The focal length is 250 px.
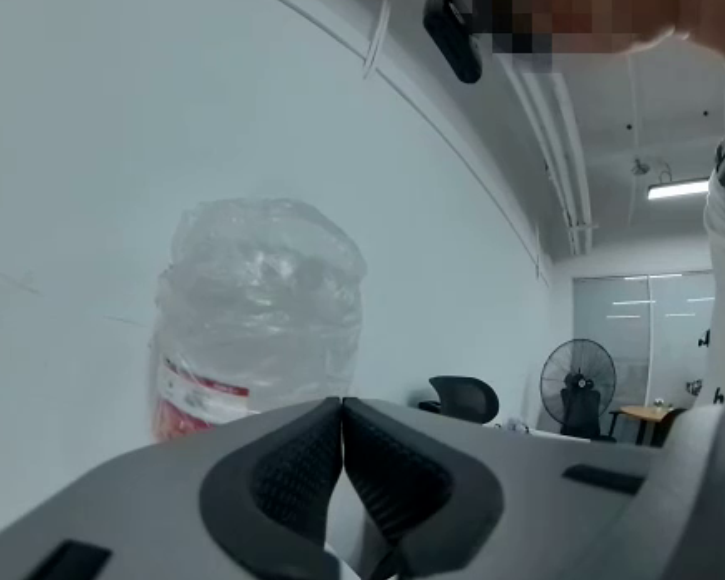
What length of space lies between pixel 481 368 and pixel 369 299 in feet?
2.901

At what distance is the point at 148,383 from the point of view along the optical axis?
12.33 inches

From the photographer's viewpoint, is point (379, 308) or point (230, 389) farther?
point (379, 308)

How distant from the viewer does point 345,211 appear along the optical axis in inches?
23.92

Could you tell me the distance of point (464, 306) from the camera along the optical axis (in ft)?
3.503

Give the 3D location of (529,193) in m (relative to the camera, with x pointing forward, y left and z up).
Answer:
(2.333, -1.795, 0.998)

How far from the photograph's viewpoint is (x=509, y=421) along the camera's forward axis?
130.0cm

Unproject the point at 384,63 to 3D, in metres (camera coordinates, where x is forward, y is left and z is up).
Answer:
(0.750, -0.105, 0.855)

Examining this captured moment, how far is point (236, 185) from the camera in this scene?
0.423 meters

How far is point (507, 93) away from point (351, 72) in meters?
1.544

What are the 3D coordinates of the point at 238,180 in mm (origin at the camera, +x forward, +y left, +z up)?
(424, 238, 213)

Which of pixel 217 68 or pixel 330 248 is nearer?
pixel 330 248

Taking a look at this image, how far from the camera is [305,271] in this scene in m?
0.239

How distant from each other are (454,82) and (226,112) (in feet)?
4.834

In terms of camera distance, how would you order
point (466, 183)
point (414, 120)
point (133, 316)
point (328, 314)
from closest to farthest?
point (328, 314) < point (133, 316) < point (414, 120) < point (466, 183)

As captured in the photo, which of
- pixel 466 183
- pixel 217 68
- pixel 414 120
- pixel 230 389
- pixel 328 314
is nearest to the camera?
pixel 230 389

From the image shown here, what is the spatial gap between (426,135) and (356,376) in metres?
0.936

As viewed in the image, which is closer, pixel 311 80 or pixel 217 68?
pixel 217 68

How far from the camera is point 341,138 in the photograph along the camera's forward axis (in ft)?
1.985

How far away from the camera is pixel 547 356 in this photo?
9.668 ft

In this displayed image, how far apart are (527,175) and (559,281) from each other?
5.899 ft

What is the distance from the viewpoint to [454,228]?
3.345 feet

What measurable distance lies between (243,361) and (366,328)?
46.6cm
